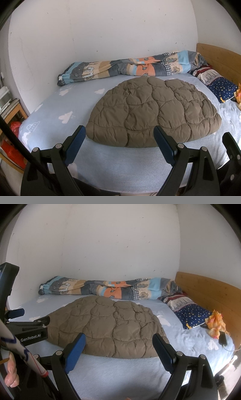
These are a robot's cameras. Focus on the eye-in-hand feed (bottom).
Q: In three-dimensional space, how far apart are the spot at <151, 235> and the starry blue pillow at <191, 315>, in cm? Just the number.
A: 124.4
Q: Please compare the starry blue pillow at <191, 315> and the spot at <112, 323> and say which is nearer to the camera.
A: spot at <112, 323>
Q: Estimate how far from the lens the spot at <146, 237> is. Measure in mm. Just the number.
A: 1036
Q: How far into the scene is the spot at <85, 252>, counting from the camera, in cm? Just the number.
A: 115.3
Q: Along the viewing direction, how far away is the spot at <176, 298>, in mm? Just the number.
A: 859
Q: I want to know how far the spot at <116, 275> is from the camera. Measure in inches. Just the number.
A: 51.4
